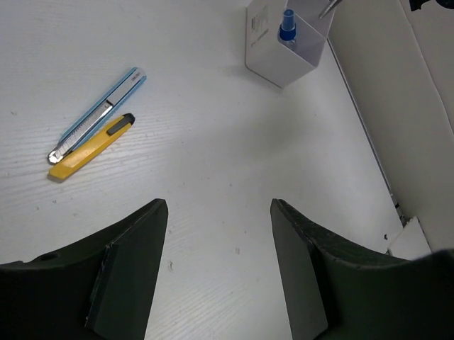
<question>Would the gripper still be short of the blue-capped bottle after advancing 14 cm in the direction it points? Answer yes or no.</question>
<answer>yes</answer>
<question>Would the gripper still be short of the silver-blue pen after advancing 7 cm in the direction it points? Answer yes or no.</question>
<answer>yes</answer>
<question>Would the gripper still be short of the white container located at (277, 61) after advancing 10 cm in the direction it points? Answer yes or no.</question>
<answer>yes</answer>
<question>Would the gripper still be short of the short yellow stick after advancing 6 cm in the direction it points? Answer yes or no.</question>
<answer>yes</answer>
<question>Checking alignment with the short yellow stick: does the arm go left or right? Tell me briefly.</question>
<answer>Left, I think.</answer>
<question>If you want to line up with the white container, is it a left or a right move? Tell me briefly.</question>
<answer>Right.</answer>
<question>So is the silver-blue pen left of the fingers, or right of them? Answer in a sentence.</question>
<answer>For the silver-blue pen, it's left.</answer>
